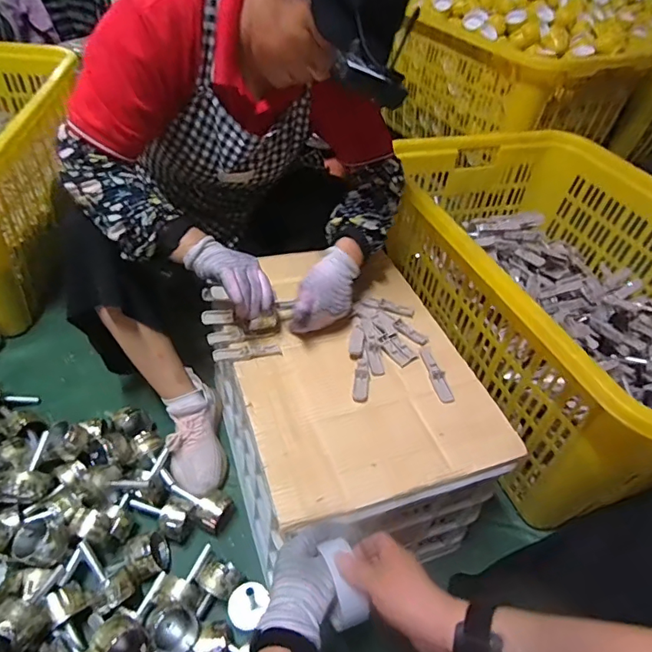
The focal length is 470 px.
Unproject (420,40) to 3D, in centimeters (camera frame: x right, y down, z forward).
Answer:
(32.3, -96.8, 162.4)

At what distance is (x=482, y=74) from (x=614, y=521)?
55.52 inches

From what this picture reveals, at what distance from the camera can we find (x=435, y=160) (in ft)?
3.824

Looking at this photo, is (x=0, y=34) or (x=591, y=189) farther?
(x=0, y=34)

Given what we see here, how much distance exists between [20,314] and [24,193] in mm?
277

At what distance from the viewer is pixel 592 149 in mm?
1156

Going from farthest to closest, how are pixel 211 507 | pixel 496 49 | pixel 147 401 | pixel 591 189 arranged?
1. pixel 496 49
2. pixel 591 189
3. pixel 147 401
4. pixel 211 507

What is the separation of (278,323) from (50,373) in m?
0.612

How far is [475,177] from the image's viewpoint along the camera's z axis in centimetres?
129.0

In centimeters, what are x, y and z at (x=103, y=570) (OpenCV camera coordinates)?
(-32.7, 35.9, 68.0)

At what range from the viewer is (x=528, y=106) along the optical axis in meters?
1.392

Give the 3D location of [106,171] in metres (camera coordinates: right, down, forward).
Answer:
(-0.311, -0.218, 0.672)

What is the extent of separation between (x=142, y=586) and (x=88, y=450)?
9.71 inches

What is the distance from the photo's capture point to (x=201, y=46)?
2.183 feet

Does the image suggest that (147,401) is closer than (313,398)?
No

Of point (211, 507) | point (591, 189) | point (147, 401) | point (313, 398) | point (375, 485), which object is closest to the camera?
point (375, 485)

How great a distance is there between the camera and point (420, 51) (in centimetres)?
163.2

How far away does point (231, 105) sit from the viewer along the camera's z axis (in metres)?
0.717

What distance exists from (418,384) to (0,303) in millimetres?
891

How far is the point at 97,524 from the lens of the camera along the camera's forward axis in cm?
71.3

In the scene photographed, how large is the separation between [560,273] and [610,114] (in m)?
0.898

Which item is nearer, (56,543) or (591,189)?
(56,543)

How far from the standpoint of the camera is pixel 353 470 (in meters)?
0.585
